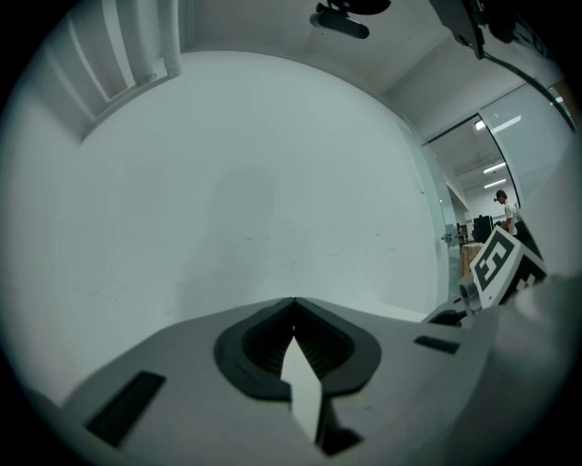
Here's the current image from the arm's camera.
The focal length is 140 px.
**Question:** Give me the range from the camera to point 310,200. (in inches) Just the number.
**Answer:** 16.9

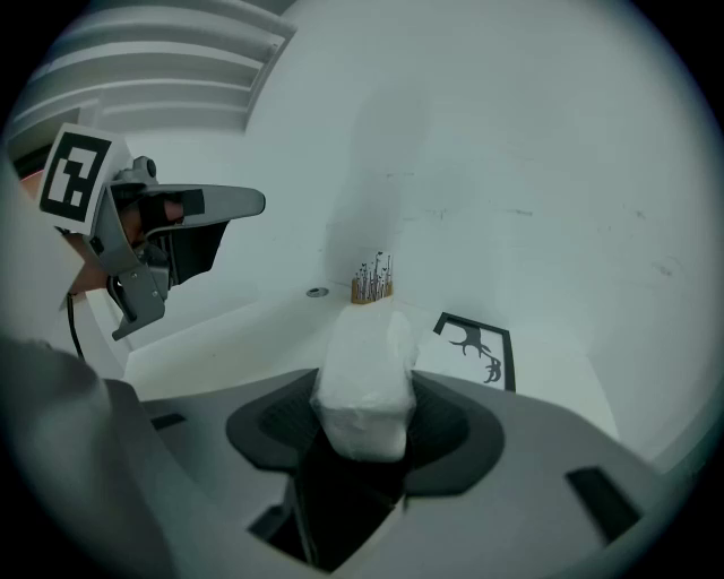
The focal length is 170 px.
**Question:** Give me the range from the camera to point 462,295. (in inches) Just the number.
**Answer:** 12.6

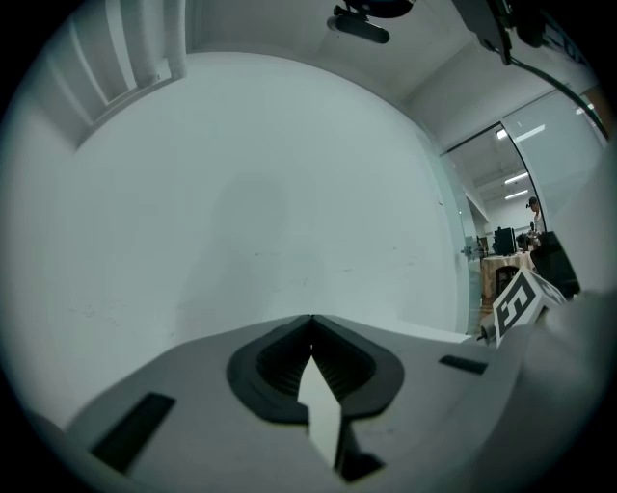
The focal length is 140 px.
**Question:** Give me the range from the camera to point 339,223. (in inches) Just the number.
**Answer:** 17.5

